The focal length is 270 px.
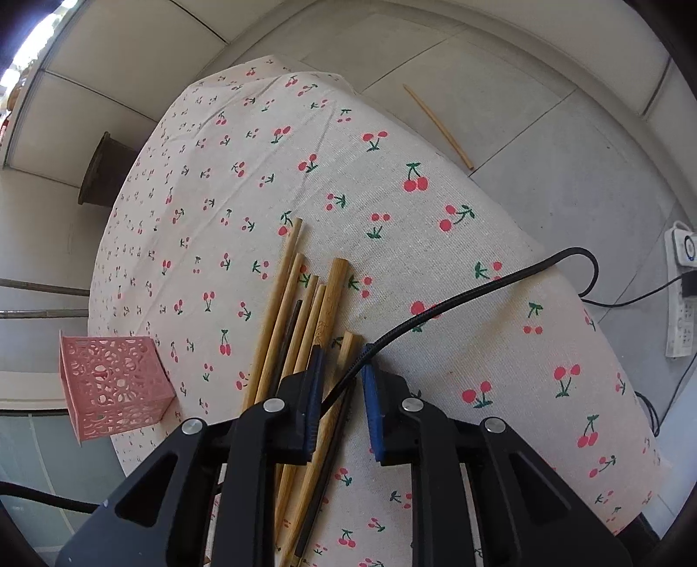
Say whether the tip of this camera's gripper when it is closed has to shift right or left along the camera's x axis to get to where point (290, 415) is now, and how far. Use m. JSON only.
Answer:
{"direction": "left", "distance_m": 0.018}

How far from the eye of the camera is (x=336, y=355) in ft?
0.424

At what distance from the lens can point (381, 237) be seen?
0.414ft

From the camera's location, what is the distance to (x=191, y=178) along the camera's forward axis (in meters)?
0.196

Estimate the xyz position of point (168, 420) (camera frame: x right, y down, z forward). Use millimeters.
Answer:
(-169, 128, 195)

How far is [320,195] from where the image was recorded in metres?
0.143

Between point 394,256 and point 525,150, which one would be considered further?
point 525,150

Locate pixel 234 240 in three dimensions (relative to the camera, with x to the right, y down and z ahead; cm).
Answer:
(-7.4, -3.2, 16.8)

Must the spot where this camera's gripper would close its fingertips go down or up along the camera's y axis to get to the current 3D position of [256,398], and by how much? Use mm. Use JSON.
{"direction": "down", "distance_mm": 25}

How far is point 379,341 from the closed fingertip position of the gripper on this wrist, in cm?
2.5

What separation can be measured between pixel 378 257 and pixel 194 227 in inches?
6.12

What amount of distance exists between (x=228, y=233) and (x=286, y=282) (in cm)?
6.7

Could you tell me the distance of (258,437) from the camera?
2.45 inches

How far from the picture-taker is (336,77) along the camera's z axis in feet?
0.686

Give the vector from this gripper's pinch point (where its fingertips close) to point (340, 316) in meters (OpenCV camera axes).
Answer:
(-0.003, -0.022, 0.002)

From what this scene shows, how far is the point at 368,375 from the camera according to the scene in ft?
0.321

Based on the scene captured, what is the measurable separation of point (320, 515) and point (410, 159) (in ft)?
0.702

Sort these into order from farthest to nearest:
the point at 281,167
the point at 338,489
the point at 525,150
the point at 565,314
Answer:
the point at 525,150 > the point at 281,167 > the point at 338,489 > the point at 565,314

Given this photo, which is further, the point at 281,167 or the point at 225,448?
the point at 281,167

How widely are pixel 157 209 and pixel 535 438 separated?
337 mm

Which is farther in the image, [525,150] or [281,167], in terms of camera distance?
[525,150]

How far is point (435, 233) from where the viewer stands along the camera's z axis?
0.115 meters

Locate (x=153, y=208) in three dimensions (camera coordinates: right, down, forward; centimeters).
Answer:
(-19.9, -8.4, 22.0)

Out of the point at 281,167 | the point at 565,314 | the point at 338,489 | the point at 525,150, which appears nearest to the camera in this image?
the point at 565,314

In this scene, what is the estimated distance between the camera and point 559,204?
0.949ft

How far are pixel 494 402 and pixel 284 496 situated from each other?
13.5 cm

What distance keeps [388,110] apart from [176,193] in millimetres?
406
